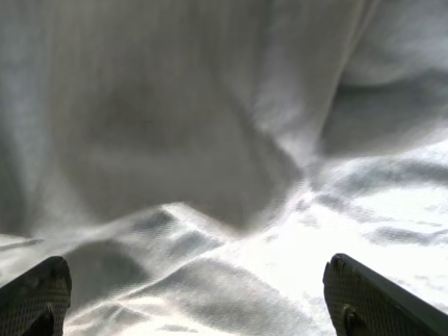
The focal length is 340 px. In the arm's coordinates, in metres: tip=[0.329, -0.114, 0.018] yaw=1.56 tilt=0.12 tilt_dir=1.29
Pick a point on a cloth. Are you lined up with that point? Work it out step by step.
Cloth: pixel (191, 126)
Spot straight below the gripper: (186, 211)
Error right in the picture ≈ 0.002 m
Error up in the picture ≈ 0.032 m
Picture right, in the arm's axes = (cos(yaw), sin(yaw)) = (cos(1.56), sin(1.56)) = (0.011, 1.000)
Picture up, in the arm's axes = (-sin(yaw), cos(yaw)) = (-1.000, 0.011)
Move = error right × picture right + error up × picture up = 0.002 × (0.011, 1.000) + 0.032 × (-1.000, 0.011) = (-0.032, 0.002) m
New position = tip + move = (0.329, -0.114) + (-0.032, 0.002) = (0.297, -0.112) m
Length of the move = √((-0.032)² + 0.002²) = 0.032 m
Lined up (within 0.02 m)? 0.032 ≥ 0.02, so no
